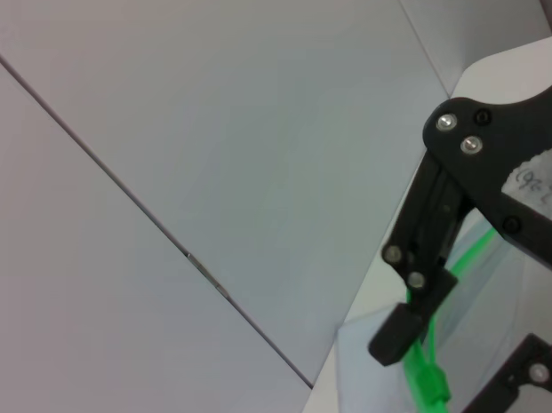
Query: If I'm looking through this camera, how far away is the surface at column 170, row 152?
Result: 359 mm
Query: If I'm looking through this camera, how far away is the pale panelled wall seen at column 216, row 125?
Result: 386 mm
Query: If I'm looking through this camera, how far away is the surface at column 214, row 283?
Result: 380 mm
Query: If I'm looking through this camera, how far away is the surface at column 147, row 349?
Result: 342 mm
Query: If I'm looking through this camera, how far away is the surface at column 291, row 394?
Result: 422 mm
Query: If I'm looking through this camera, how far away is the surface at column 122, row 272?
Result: 333 mm
